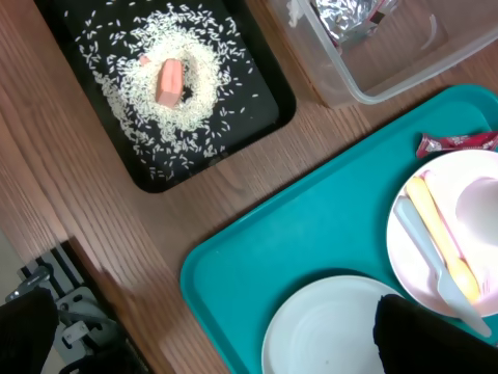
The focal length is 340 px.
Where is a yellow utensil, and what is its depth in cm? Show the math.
Location: (417, 190)
Endpoints: (412, 179), (474, 300)
Size in pixels = sqrt((474 - 412)**2 + (300 - 179)**2) = 136 px
Actual size ~ 15.5 cm
Distance = focal length * actual size / size in pixels = 340 * 15.5 / 136 = 38.8 cm
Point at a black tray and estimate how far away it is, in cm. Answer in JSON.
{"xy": [268, 113], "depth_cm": 37.8}
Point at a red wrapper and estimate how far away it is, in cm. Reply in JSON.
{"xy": [483, 140], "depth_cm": 36.5}
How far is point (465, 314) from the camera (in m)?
0.368
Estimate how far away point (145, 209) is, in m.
0.386
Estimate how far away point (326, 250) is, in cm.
38.6
